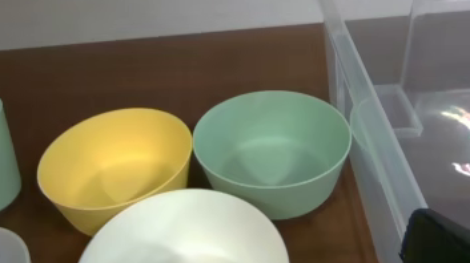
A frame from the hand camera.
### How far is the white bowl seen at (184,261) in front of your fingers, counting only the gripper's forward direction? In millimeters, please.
132 millimeters.

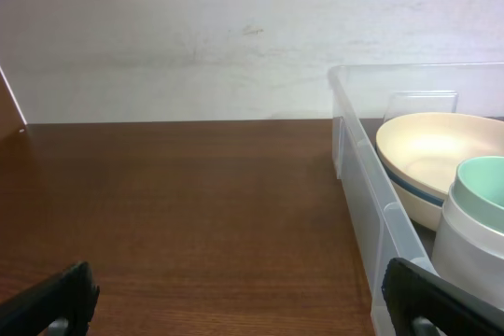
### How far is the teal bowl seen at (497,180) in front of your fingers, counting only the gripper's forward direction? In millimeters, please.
132 millimeters.

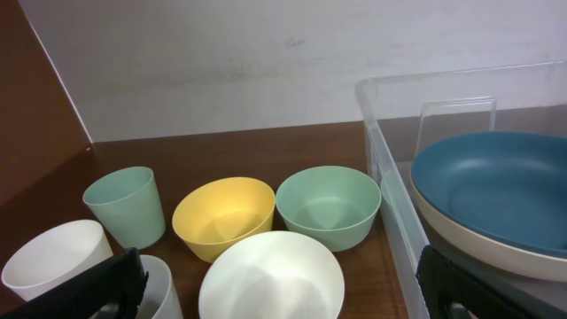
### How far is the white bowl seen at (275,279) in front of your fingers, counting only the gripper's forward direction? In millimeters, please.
132 millimeters.

